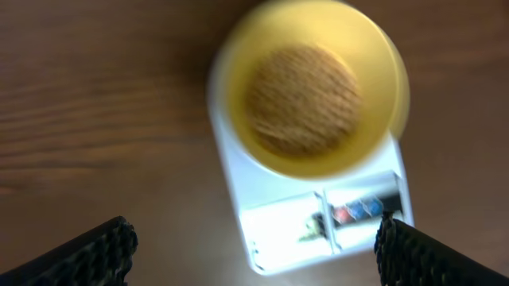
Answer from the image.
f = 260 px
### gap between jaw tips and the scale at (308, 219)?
Approximately 14.3 cm

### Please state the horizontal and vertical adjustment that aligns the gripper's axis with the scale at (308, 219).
Right: 4.6 cm, down: 8.7 cm

